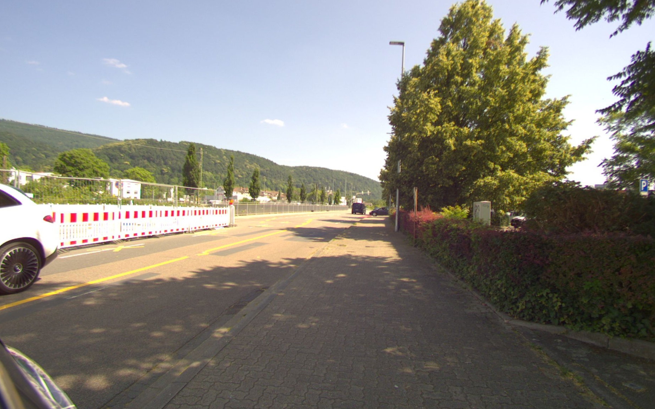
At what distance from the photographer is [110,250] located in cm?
954

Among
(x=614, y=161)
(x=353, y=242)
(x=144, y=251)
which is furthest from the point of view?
(x=614, y=161)

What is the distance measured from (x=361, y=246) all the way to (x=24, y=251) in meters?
9.60

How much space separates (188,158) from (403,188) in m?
19.6

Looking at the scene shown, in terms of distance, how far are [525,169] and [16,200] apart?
56.0ft

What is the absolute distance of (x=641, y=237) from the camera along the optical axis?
12.0ft

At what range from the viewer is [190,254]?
948 cm

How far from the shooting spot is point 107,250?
9.48m

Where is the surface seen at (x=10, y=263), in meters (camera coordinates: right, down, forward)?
(-4.58, 0.83, 4.97)

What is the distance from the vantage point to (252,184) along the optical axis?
141 ft

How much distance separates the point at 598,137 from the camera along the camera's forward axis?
1613 cm

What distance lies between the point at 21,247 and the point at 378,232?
16093 millimetres

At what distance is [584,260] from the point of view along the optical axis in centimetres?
388

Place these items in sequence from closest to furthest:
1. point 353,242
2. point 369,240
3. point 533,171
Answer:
point 353,242, point 369,240, point 533,171

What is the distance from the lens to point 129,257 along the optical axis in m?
8.42

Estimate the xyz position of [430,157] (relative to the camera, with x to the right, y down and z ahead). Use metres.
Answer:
(4.70, -2.08, 16.28)

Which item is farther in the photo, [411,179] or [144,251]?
[411,179]

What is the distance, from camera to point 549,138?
52.3 feet

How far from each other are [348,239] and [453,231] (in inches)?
322

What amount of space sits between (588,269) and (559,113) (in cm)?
1746

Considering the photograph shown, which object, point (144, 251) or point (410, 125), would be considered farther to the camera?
point (410, 125)

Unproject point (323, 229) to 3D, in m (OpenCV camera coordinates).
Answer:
(-0.24, 1.52, 21.73)

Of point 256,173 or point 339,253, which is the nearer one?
point 339,253
